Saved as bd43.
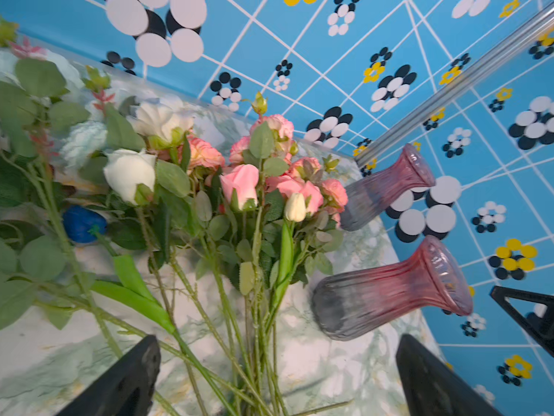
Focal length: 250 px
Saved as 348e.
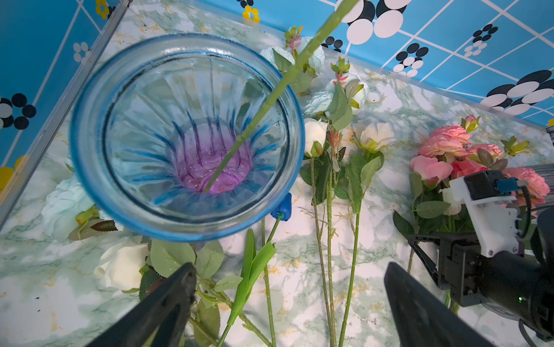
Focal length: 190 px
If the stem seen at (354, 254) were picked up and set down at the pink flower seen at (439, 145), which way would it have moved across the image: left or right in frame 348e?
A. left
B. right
B
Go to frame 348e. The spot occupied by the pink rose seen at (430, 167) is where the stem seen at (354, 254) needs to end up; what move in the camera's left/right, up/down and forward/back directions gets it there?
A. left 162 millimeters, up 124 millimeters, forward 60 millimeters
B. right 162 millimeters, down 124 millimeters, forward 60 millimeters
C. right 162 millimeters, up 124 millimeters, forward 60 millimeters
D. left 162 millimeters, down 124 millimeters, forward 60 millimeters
C
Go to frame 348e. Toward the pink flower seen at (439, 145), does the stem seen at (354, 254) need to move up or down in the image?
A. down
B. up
B
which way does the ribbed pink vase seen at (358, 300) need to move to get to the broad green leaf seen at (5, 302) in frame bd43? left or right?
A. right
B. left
B
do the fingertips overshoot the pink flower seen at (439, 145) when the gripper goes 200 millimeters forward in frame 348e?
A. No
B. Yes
A
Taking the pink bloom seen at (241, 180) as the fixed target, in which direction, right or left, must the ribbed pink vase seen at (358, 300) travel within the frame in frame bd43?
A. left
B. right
A
